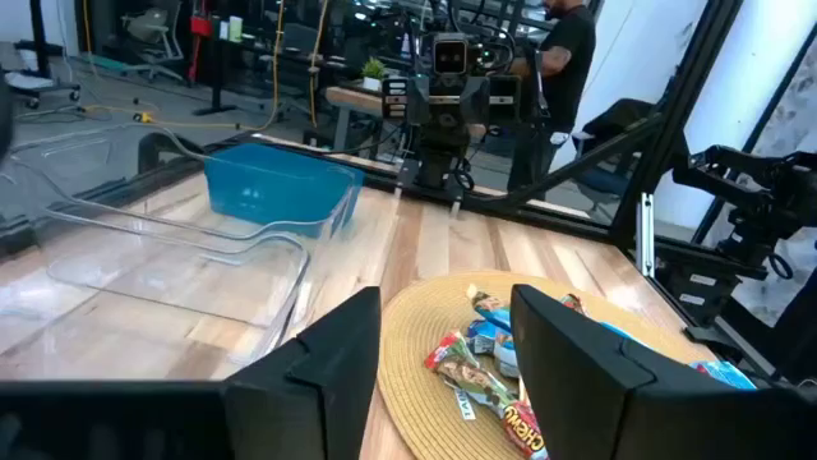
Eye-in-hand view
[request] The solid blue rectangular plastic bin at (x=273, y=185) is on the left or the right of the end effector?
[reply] Left
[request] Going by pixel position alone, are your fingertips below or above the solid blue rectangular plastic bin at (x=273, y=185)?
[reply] Below
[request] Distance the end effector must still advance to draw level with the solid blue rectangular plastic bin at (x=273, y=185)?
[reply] 0.385 m
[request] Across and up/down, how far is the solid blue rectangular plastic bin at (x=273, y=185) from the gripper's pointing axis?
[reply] Left by 0.175 m / down by 0.058 m
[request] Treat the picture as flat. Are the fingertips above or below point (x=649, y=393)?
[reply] Above
